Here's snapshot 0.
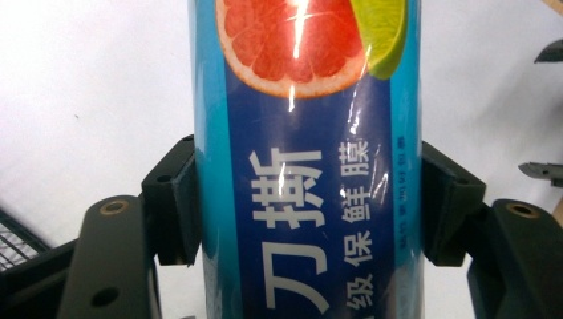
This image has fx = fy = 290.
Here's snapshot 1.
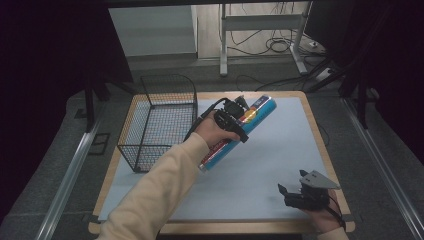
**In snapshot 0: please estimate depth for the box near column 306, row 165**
Approx. 64 mm

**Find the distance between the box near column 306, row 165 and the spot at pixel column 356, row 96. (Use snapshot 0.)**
Approx. 19 mm

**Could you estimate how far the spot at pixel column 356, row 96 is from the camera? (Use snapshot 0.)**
Approx. 64 mm

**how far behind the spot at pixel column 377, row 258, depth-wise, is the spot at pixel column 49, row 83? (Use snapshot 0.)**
Approx. 164 mm

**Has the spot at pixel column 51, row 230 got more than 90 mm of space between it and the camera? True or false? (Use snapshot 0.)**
True

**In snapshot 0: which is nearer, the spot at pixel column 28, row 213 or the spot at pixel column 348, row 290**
The spot at pixel column 348, row 290

